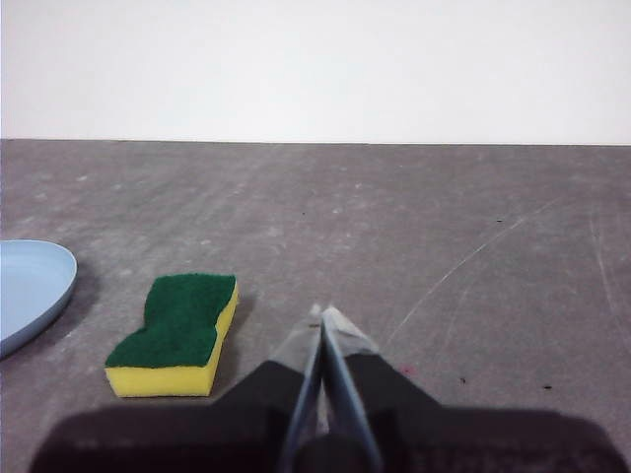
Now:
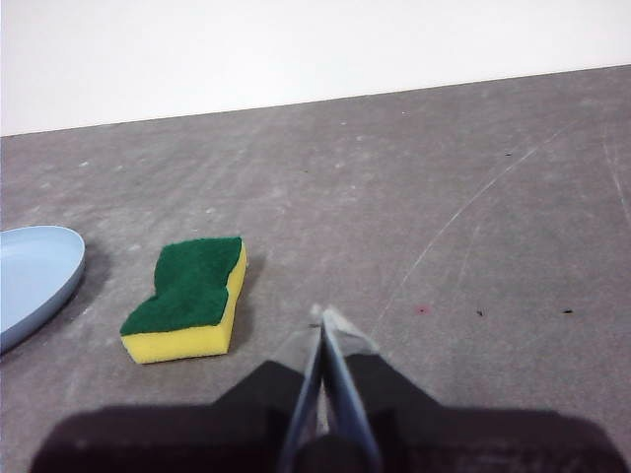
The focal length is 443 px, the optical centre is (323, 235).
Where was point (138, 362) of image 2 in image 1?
[119, 395]
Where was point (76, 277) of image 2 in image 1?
[65, 298]
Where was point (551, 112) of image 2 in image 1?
[542, 183]
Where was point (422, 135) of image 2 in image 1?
[418, 191]
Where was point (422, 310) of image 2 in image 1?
[407, 371]
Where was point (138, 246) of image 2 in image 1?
[129, 272]
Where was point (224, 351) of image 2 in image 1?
[206, 393]
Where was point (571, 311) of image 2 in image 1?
[550, 388]
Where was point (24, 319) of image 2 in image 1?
[7, 338]
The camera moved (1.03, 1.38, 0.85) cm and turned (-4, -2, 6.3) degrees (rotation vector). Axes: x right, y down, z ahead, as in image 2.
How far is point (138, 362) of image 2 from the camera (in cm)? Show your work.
Same point in image 1: (119, 395)
Lens distortion: small
Corrected for the turn = (119, 395) rotated by (4, 2, -6.3) degrees = (158, 378)
Parallax in x = 158 - 138 = 20 px
Pixels from centre = 158 - 323 = -165 px
Depth = (focal length × move right - pixels from centre × move ahead) / parallax = (443 × 1.03 - (-165) × 0.85) / 20 = (456.29 - (-140.25)) / 20 = 596.54 / 20 = 29.8 cm
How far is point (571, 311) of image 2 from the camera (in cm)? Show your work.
Same point in image 1: (550, 388)
Lens distortion: small
Corrected for the turn = (550, 388) rotated by (4, 2, -6.3) degrees = (579, 330)
Parallax in y = 330 - 311 = 19 px
Pixels from centre = 330 - 235 = 95 px
Depth = (focal length × move down - pixels from centre × move ahead) / parallax = (443 × 1.38 - 95 × 0.85) / 19 = (611.34 - 80.75) / 19 = 530.59 / 19 = 27.9 cm
